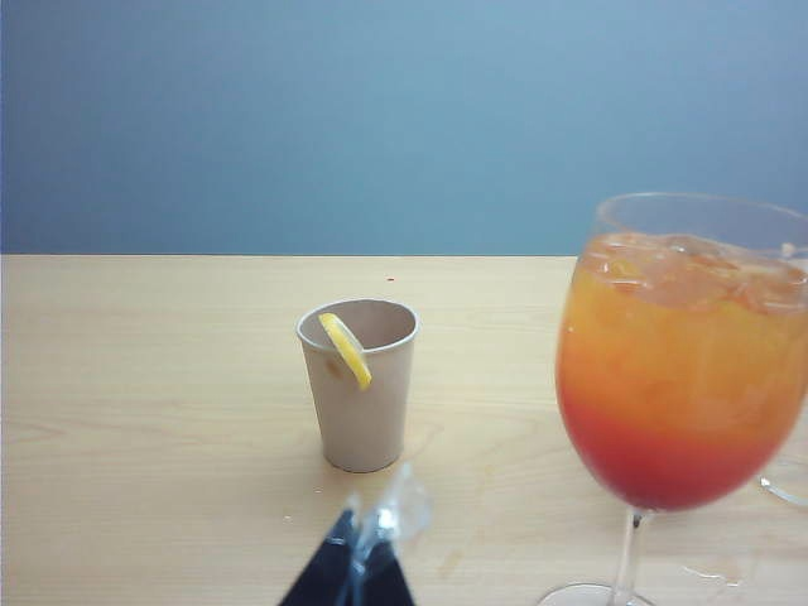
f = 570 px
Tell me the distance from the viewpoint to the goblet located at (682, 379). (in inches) The goblet located at (682, 379) is at a depth of 6.3 in.
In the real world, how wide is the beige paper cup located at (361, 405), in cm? The span of the beige paper cup located at (361, 405) from edge to edge is 6.1 cm.
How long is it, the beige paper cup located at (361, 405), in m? The real-world length of the beige paper cup located at (361, 405) comes to approximately 0.110 m.
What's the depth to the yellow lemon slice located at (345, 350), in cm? The camera is separated from the yellow lemon slice located at (345, 350) by 30.2 cm.
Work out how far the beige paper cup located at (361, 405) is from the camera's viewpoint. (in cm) The z-distance from the camera to the beige paper cup located at (361, 405) is 33.8 cm.
